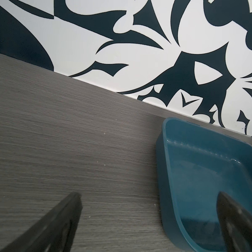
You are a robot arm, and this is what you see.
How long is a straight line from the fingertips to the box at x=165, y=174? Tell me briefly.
16.3 centimetres in a straight line.
